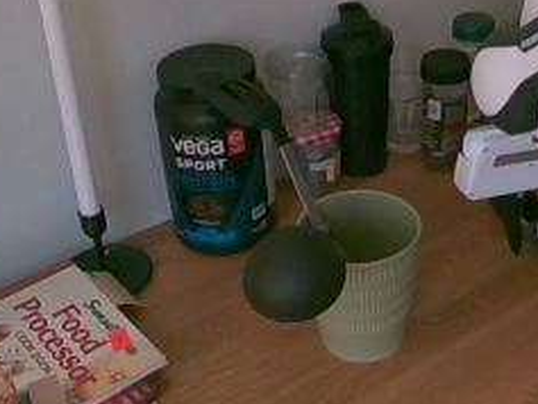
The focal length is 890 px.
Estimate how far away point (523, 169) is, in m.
0.983
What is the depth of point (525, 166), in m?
0.983
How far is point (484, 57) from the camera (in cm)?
82.5
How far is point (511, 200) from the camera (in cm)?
100.9
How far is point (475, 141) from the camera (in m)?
0.957
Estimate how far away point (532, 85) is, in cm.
76.8
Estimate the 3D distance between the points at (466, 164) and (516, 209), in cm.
9.7
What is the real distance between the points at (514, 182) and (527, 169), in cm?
2.1
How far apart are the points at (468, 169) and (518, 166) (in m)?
0.059
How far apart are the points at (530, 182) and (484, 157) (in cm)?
7.5
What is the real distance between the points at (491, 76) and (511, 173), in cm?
20.0
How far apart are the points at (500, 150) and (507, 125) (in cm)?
14.4
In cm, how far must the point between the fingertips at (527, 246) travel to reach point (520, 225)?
4.8
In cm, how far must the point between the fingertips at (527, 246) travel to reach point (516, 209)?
7.3
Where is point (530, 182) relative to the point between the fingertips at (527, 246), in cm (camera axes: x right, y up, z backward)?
-1.1, 8.0, 7.3
